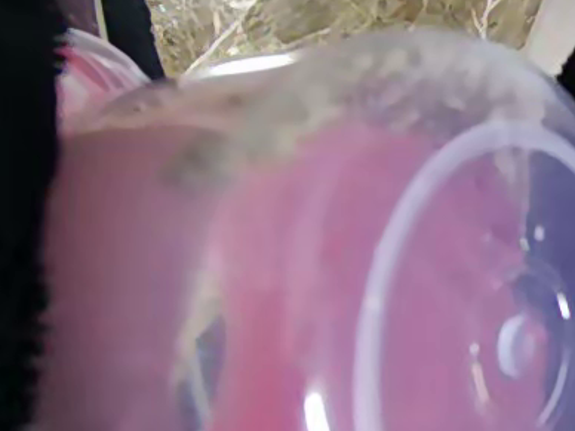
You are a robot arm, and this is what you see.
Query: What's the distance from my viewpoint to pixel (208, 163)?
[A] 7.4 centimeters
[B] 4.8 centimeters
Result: A
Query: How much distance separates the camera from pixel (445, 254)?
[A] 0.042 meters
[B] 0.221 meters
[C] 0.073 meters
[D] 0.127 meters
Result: C
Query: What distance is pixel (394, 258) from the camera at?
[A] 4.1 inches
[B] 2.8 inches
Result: B
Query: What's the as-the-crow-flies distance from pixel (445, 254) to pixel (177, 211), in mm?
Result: 23 millimeters.
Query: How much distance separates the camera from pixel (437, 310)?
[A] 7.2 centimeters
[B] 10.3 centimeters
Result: A
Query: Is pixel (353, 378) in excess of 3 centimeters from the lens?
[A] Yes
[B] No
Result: A
